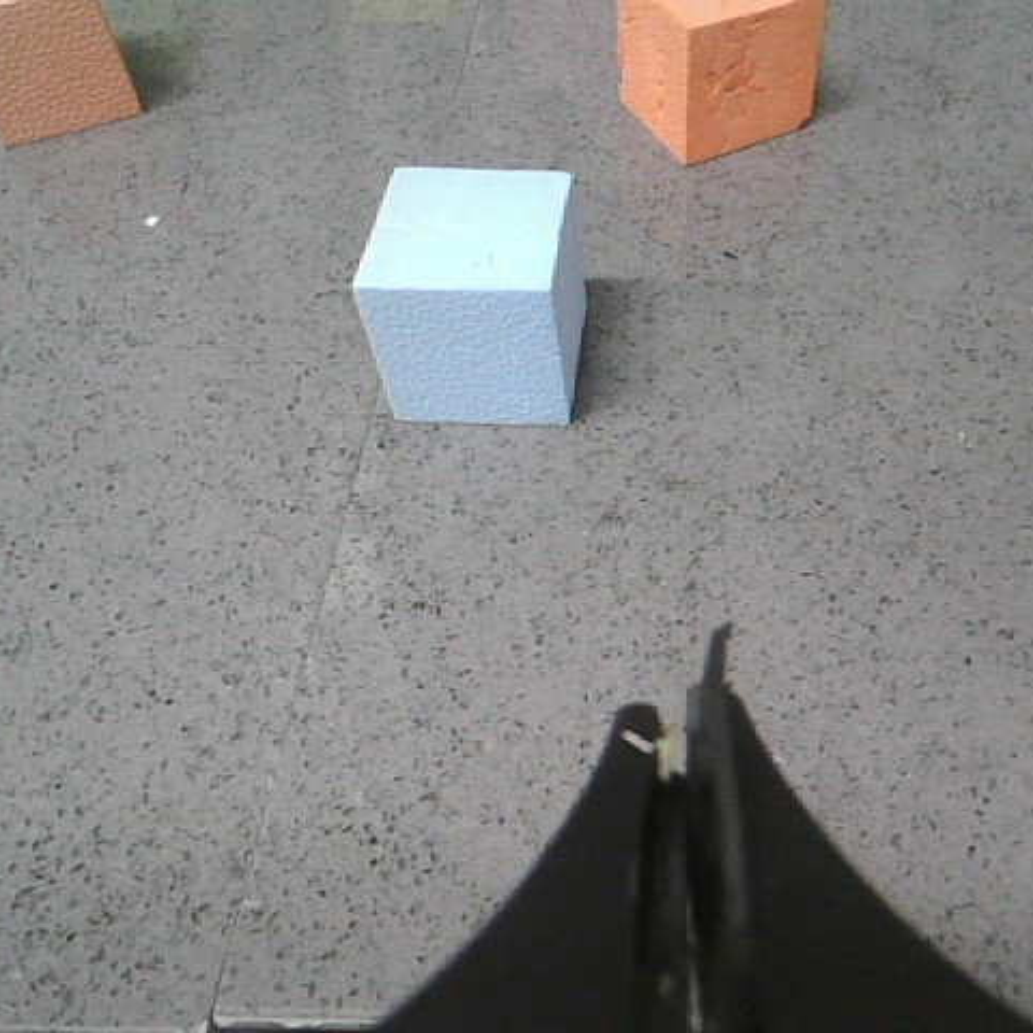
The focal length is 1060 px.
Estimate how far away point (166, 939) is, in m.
0.255
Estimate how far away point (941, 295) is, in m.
0.393
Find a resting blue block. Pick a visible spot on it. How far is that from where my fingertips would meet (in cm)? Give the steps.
Where the fingertips would meet: pixel (689, 782), depth ≈ 11.7 cm
Resting blue block: pixel (470, 295), depth ≈ 31.5 cm
Ahead = object depth - fingertip depth = 31.5 - 11.7 = 19.8 cm
Right of the fingertips ≈ -6.0 cm
Down from the fingertips ≈ -9.0 cm
Total distance = √(ahead² + right² + down²) = √(19.8² + (-6.0)² + (-9.0)²) = 22.6 cm
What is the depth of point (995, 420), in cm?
35.4
